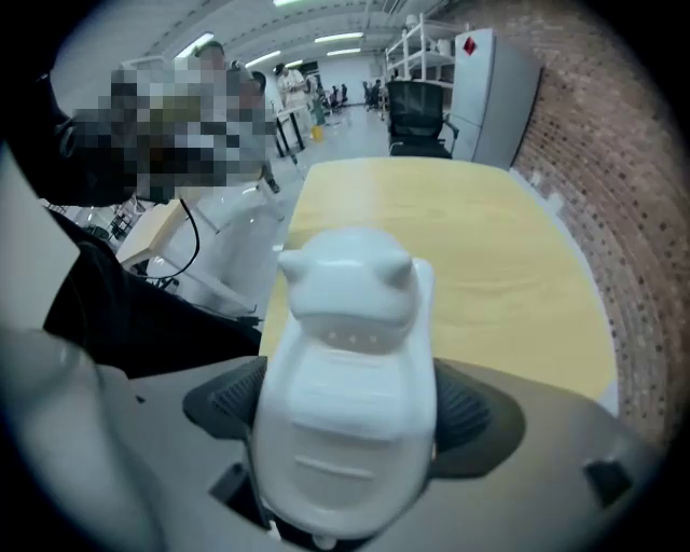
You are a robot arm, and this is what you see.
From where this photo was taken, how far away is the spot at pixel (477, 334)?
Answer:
about 14.7 centimetres
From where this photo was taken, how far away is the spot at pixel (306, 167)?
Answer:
about 184.4 centimetres
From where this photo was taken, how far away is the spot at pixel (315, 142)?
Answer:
about 233.7 centimetres
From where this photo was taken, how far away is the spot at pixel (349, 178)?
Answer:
about 32.4 centimetres
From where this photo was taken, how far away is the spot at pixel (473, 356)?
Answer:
about 13.7 centimetres
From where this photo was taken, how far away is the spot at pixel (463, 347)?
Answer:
about 14.4 centimetres
